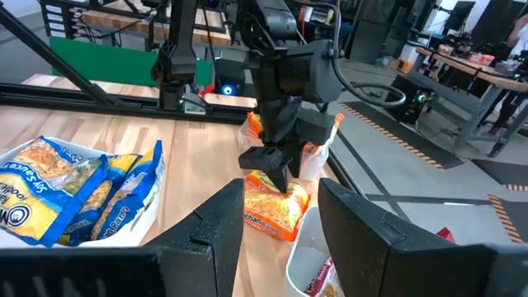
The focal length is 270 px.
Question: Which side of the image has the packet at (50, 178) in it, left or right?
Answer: left

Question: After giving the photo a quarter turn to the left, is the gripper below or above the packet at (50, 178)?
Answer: above

